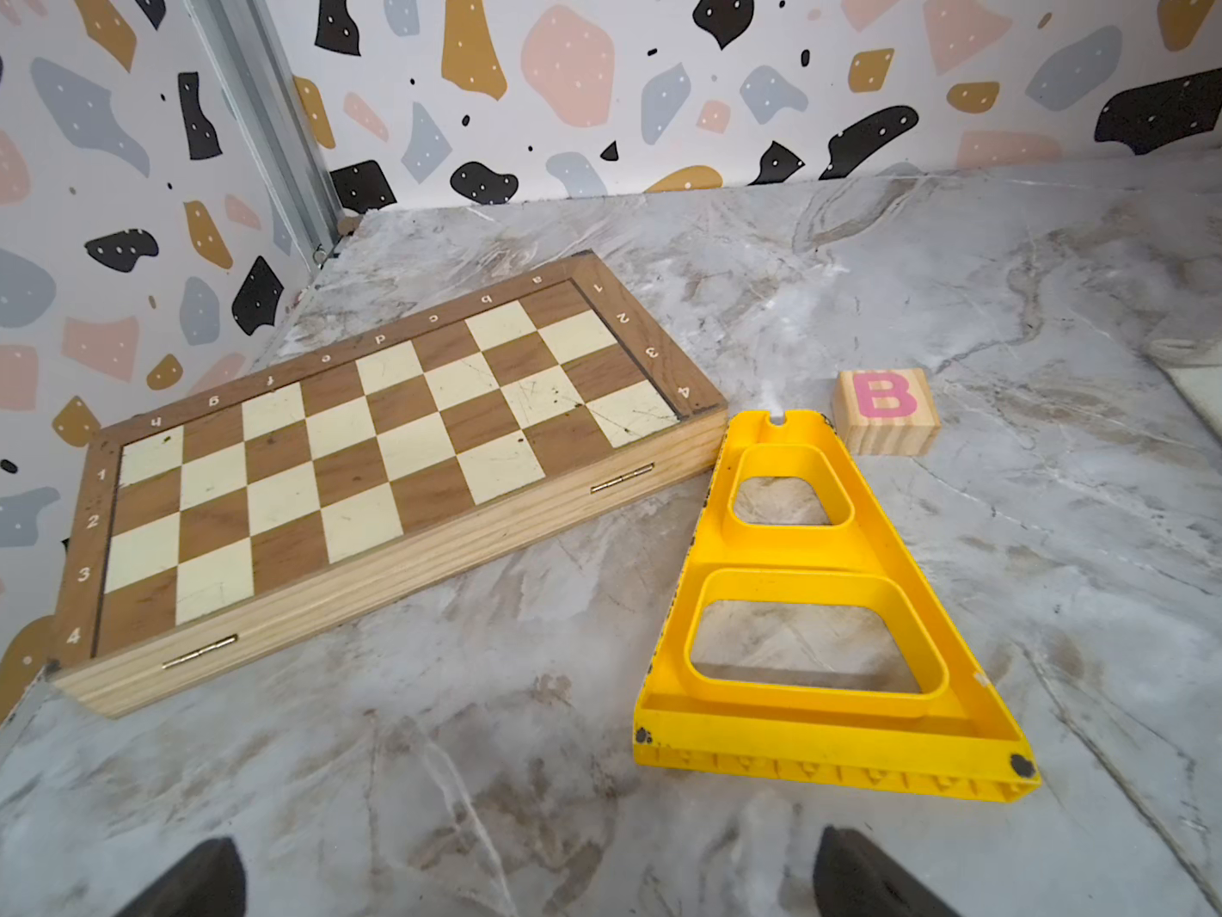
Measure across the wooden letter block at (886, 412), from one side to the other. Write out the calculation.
Physical size ≈ 3.2 cm
Opposite edges: (885, 371), (888, 454)
Apparent size = √((888 − 885)² + (454 − 371)²) = 83 px
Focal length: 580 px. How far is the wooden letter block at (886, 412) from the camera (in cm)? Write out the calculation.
Distance = focal length × physical size / apparent size = 580 × 3.2 / 83 = 22.4 cm
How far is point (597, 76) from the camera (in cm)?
36.8
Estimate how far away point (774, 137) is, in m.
0.36
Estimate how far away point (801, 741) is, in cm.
15.3
